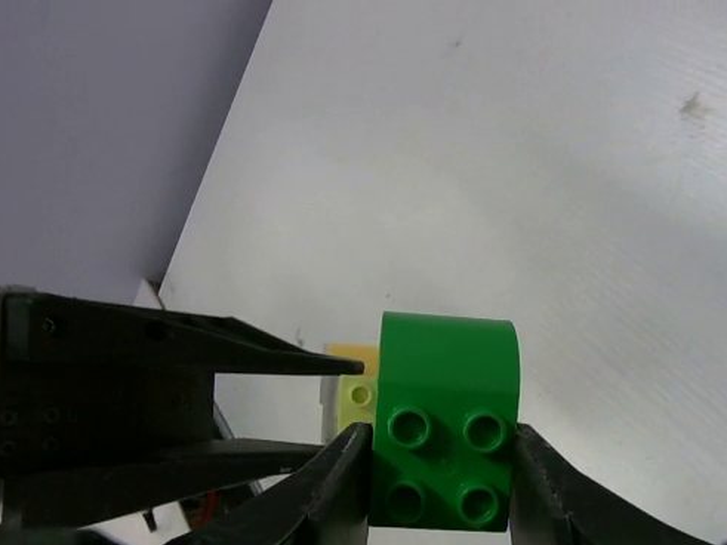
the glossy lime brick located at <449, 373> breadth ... 31 mm
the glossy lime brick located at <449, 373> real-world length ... 48 mm
